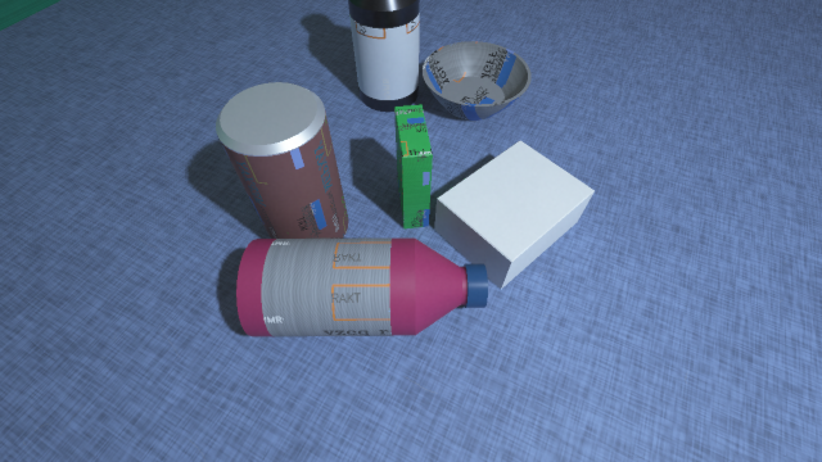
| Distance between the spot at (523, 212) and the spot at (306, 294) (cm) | 16.6 |
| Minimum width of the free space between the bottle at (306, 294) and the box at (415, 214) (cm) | 3.7 |
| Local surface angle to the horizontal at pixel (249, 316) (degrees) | 60 |
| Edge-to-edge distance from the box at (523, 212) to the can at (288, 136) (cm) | 7.3 |
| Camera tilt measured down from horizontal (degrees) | 55 |
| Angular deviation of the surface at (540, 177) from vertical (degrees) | 90 |
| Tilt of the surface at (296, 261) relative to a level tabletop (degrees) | 2 |
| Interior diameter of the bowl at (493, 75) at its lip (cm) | 10.3 |
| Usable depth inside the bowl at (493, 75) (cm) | 2.9 |
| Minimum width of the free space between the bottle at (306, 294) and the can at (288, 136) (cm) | 0.7 |
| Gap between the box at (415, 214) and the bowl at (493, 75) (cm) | 7.2 |
